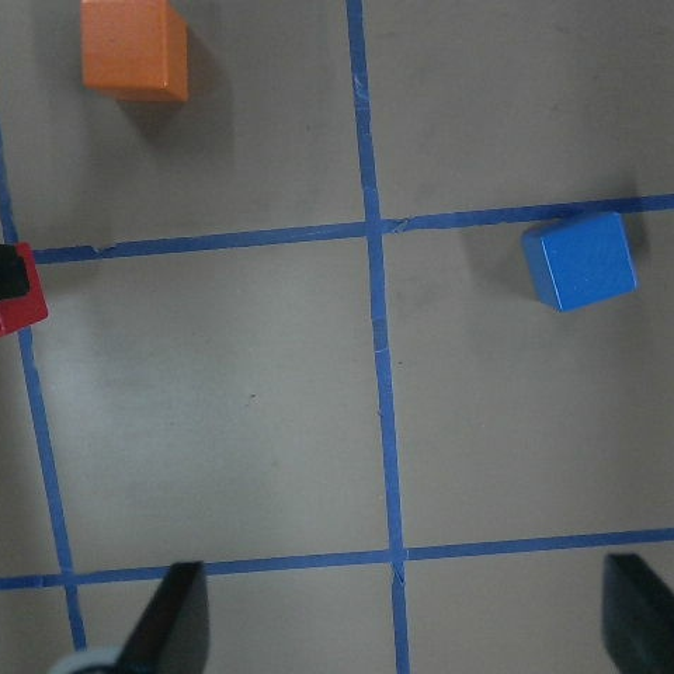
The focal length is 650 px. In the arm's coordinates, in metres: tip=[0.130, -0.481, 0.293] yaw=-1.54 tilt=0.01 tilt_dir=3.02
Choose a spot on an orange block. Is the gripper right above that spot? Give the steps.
Orange block: at (132, 38)
Going straight down, the gripper lands at: (374, 373)
Gap right in the image ≈ -0.133 m
Gap up in the image ≈ 0.206 m
Image right, in the arm's axes = (cos(yaw), sin(yaw)) = (cos(-1.54), sin(-1.54)) = (0.031, -1.000)
Image up, in the arm's axes = (-sin(yaw), cos(yaw)) = (1.000, 0.031)
Move = gap right · image right + gap up · image up = -0.133 · (0.031, -1.000) + 0.206 · (1.000, 0.031) = (0.202, 0.139) m
New position = tip + move = (0.130, -0.481) + (0.202, 0.139) = (0.332, -0.342) m
Length of the move = √(0.202² + 0.139²) = 0.245 m
Lined up (within 0.02 m)? 0.245 ≥ 0.02, so no
